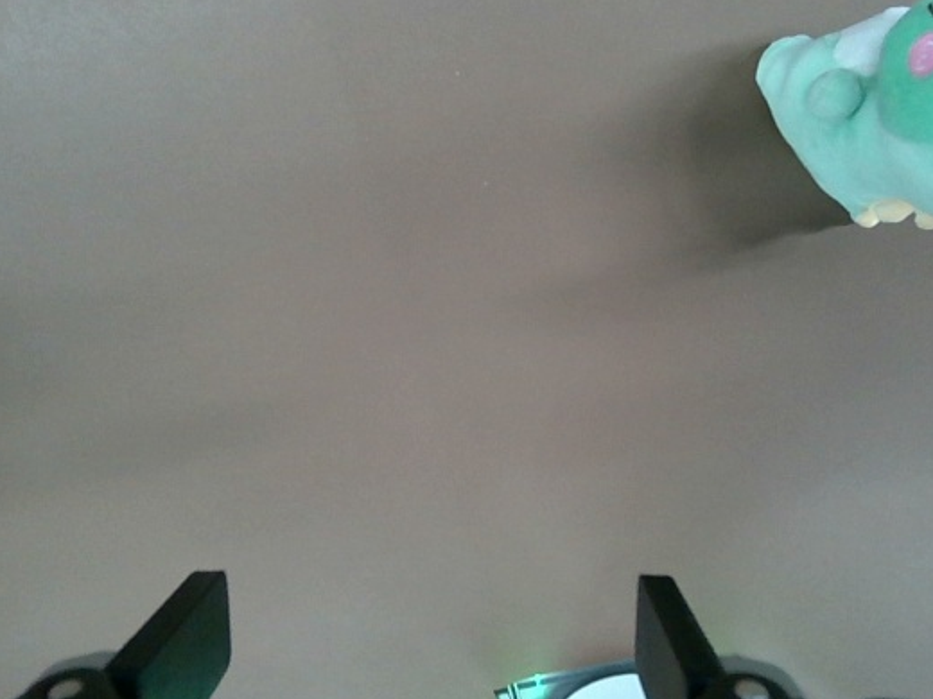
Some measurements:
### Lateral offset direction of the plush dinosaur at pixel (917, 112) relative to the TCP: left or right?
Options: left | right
right

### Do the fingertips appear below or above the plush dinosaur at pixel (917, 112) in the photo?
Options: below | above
below

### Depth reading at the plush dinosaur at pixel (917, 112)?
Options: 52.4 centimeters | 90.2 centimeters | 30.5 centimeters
30.5 centimeters

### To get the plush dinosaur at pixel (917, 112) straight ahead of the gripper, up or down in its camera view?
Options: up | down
up

